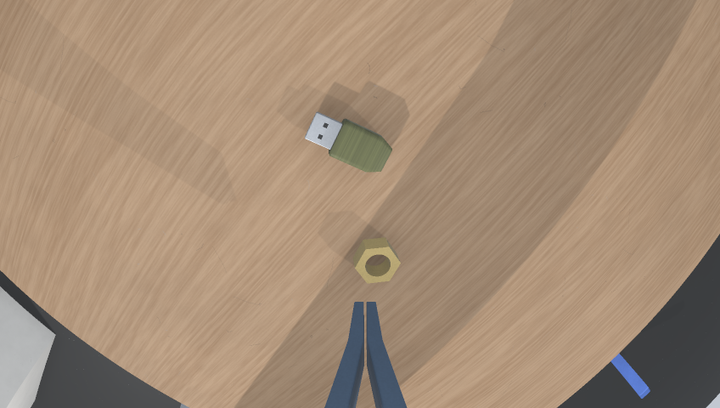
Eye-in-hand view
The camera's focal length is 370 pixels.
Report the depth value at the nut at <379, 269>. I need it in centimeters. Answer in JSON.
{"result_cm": 18.1}
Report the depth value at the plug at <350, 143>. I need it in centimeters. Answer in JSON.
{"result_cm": 15.0}
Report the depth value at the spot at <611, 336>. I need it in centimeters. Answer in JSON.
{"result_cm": 24.2}
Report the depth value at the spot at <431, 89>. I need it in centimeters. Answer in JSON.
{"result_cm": 15.6}
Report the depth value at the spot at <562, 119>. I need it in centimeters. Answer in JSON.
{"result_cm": 16.8}
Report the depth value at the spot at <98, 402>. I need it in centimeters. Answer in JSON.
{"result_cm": 105.8}
